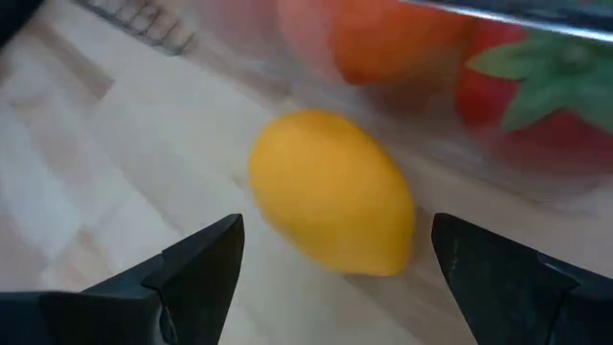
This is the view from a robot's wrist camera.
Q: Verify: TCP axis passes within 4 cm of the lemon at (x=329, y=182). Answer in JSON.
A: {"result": true}
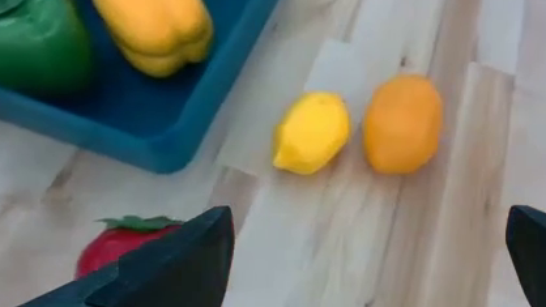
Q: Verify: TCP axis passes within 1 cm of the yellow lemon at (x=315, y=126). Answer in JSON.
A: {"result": false}
